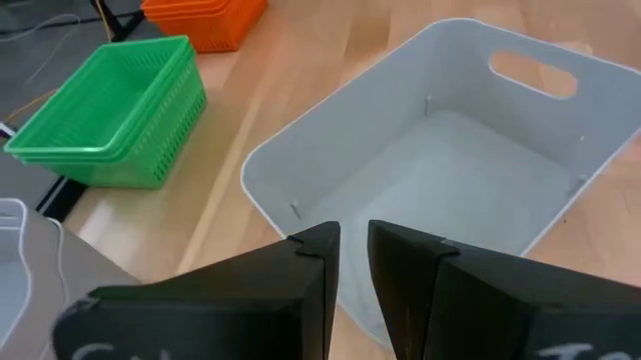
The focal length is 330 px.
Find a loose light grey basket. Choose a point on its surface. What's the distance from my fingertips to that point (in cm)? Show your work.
Where the fingertips would meet: at (353, 240), depth ~ 11.0 cm
Loose light grey basket: at (440, 171), depth ~ 26.0 cm
Forward = object depth - fingertip depth = 26.0 - 11.0 = 15.0 cm
Right of the fingertips ~ 8.4 cm
Down from the fingertips ~ -2.9 cm
Total distance = sqrt(forward**2 + right**2 + down**2) = sqrt(15.0**2 + 8.4**2 + (-2.9)**2) = 17.4 cm
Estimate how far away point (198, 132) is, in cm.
35.2
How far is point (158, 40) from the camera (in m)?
0.332
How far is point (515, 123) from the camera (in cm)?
25.3
